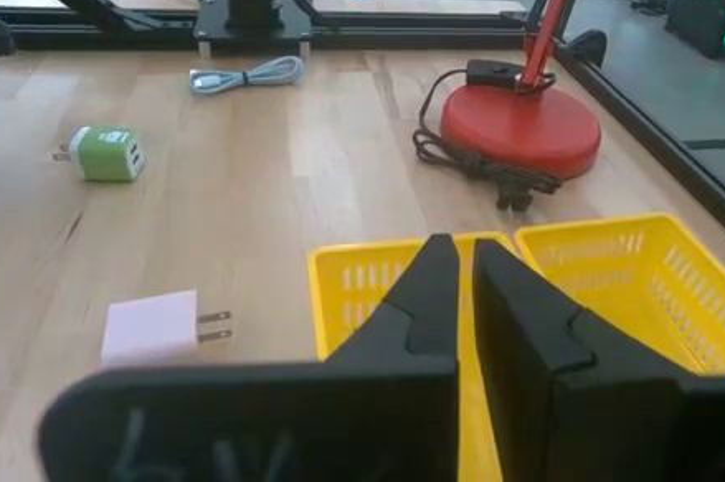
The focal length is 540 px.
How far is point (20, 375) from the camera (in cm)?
27.3
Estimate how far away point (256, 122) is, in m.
0.50
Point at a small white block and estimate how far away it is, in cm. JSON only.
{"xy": [151, 324], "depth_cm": 27.7}
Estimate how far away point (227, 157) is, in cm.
44.9
